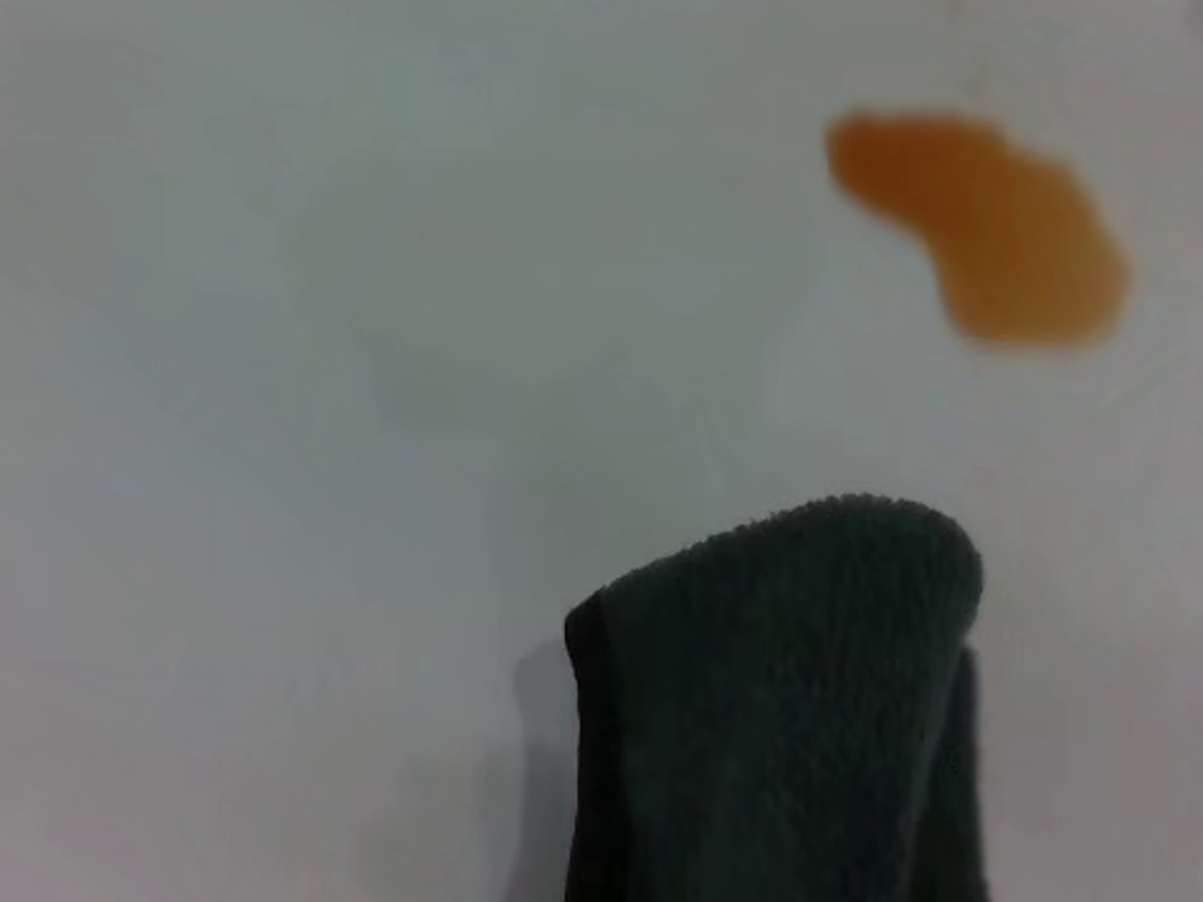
Q1. Length of the stain at (1032, 267)?
A. 133 millimetres
B. 63 millimetres
A1. B. 63 millimetres

Q2. How far does the stain at (1032, 267) lie from the point of view of this shot?
A. 311 millimetres
B. 152 millimetres
C. 74 millimetres
A2. A. 311 millimetres

